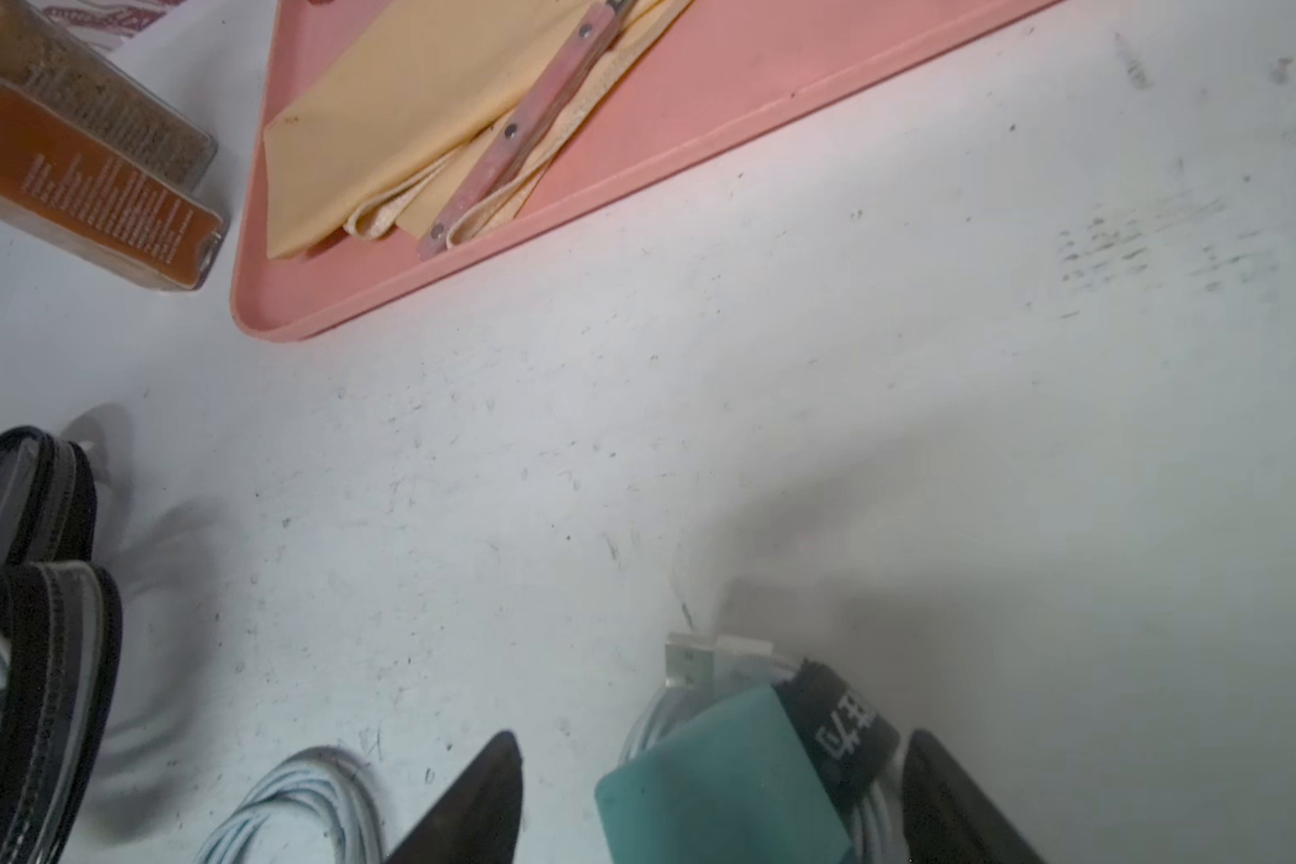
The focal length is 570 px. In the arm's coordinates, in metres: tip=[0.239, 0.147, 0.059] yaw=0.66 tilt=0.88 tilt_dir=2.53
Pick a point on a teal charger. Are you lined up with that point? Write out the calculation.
Teal charger: pixel (722, 812)
Going straight down, the gripper lands at: (734, 752)
Gap right in the picture: about -0.002 m
Gap up in the picture: about -0.009 m
Picture right, in the arm's axes = (cos(yaw), sin(yaw)) = (cos(0.66), sin(0.66)) = (0.790, 0.613)
Picture up, in the arm's axes = (-sin(yaw), cos(yaw)) = (-0.613, 0.790)
Move = gap right * picture right + gap up * picture up = -0.002 * (0.790, 0.613) + (-0.009) * (-0.613, 0.790) = (0.004, -0.008) m
New position = tip + move = (0.239, 0.147) + (0.004, -0.008) = (0.243, 0.139) m
Length of the move = sqrt(0.004^2 + (-0.008)^2) = 0.009 m
Lined up (within 0.02 m)? 0.009 < 0.02, so yes
